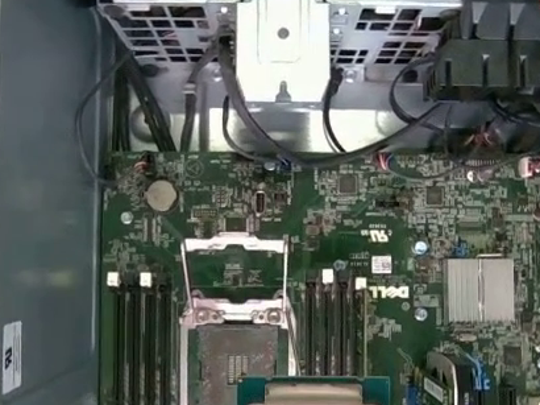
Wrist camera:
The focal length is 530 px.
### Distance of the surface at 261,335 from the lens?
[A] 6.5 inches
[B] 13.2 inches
[B]

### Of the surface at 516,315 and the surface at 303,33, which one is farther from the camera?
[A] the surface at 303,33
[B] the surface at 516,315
[B]

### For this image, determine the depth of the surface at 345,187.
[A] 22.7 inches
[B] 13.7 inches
[B]

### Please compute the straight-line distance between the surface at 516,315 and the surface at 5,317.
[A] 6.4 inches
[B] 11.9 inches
[B]

